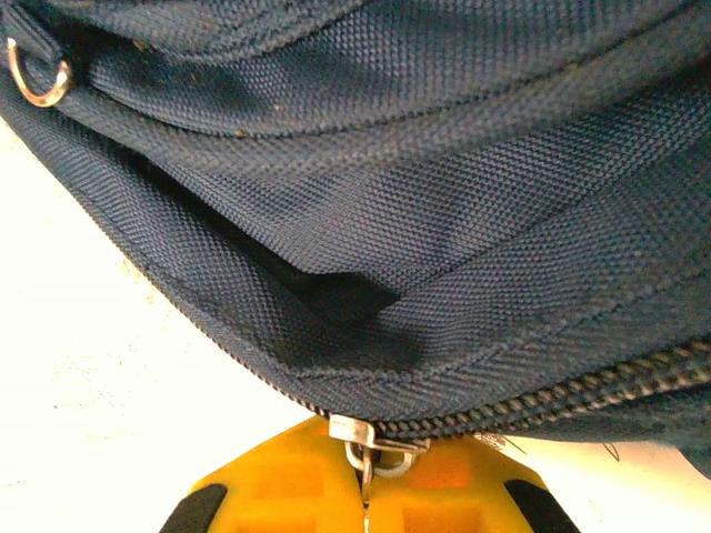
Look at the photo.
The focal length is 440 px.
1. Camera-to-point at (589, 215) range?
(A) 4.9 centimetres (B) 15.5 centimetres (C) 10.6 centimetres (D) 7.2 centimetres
D
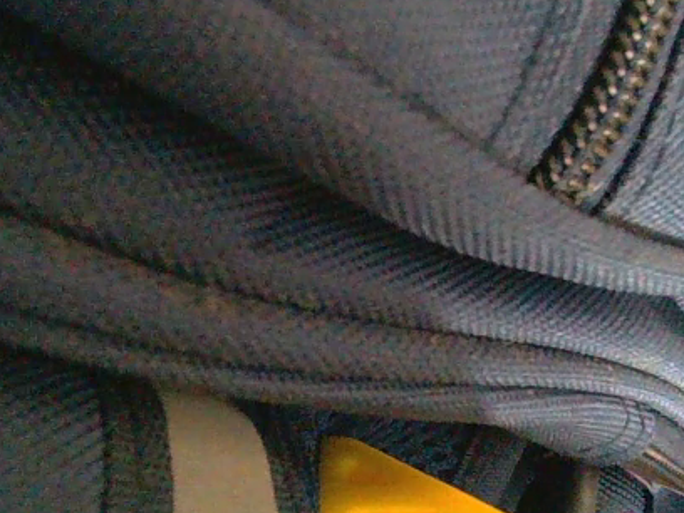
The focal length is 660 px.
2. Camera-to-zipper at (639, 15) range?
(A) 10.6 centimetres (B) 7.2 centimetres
B
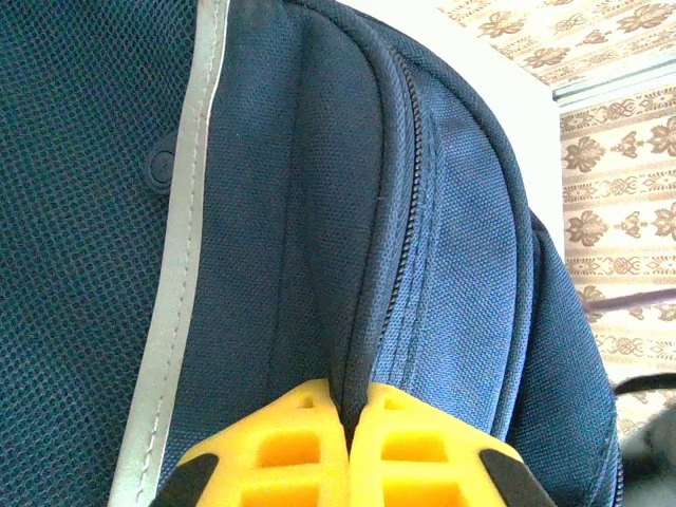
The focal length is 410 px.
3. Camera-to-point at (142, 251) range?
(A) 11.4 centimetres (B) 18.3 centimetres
A
